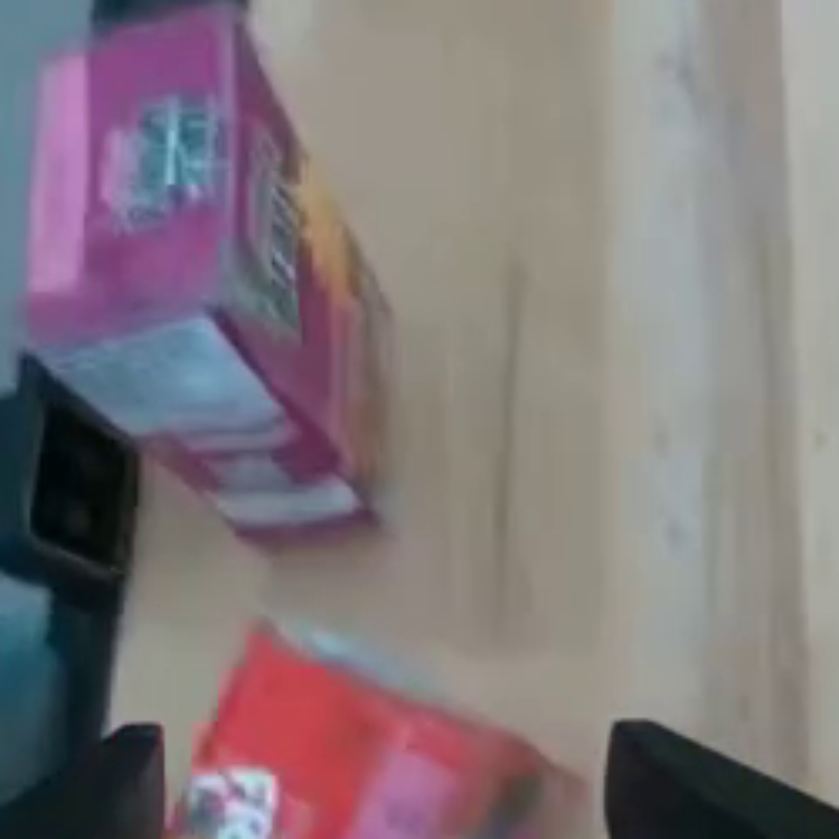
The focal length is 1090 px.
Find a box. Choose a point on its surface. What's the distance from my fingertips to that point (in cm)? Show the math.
Where the fingertips would meet: pixel (385, 767), depth: about 10.9 cm
Box: pixel (209, 317), depth: about 19.5 cm
Ahead = object depth - fingertip depth = 19.5 - 10.9 = 8.6 cm
Right of the fingertips: about -2.3 cm
Down from the fingertips: about -6.6 cm
Distance = sqrt(ahead^2 + right^2 + down^2) = sqrt(8.6^2 + (-2.3)^2 + (-6.6)^2) = 11.1 cm
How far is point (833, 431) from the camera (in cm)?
26.2
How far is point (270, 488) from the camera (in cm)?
26.2
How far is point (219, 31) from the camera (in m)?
0.21
